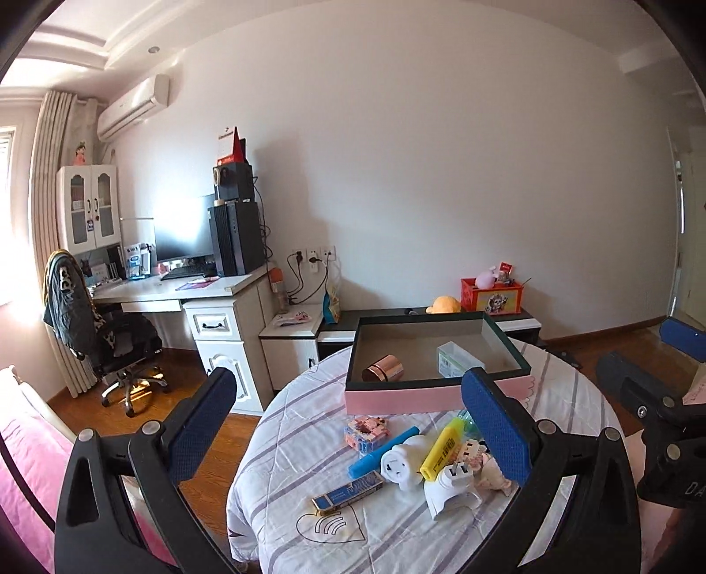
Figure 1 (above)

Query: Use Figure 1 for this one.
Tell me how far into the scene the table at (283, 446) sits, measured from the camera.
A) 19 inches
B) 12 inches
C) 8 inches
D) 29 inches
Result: B
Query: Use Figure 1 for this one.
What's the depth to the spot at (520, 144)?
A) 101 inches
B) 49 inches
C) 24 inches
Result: B
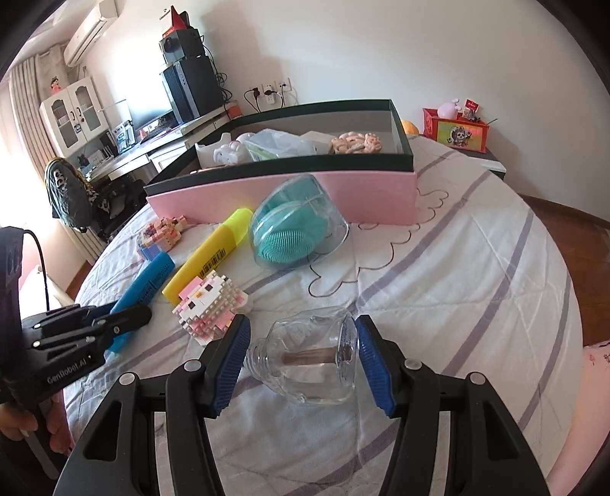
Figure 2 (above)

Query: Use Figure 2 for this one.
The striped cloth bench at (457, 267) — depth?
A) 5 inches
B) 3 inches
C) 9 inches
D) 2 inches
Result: A
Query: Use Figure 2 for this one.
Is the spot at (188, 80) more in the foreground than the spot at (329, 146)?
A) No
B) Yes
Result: A
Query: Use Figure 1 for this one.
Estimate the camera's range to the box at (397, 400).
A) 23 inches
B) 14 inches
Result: B
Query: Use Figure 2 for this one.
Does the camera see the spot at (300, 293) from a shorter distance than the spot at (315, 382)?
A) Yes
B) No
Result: B
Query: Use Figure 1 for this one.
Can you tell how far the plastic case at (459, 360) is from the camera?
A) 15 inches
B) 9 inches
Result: A
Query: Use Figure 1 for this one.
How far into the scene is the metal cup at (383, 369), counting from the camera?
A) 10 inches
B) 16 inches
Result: B
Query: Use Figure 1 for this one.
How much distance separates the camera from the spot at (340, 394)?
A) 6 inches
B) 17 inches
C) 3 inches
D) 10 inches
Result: B
